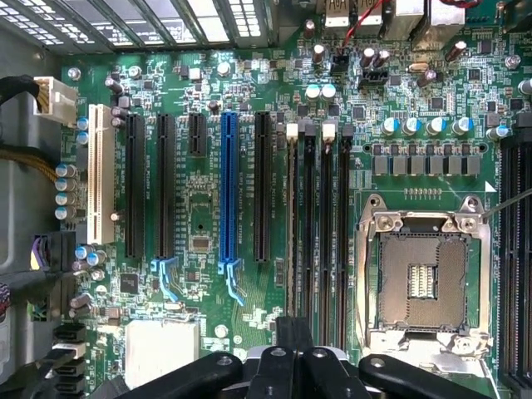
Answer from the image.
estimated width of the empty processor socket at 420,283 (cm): 4.7
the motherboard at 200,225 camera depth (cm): 20.8
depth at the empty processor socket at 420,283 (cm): 19.5
